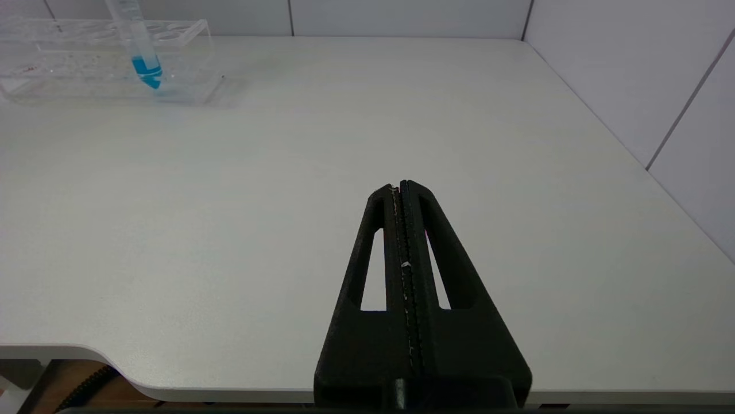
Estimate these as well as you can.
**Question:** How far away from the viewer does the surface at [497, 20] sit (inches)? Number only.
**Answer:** 27.4

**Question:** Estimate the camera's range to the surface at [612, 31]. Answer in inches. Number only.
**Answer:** 18.1

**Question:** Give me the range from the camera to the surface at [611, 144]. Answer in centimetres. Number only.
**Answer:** 44.1

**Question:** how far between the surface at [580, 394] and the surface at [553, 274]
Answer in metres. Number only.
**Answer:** 0.092

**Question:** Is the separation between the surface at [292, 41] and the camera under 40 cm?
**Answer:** No.

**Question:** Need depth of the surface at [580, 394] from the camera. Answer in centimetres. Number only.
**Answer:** 23.3

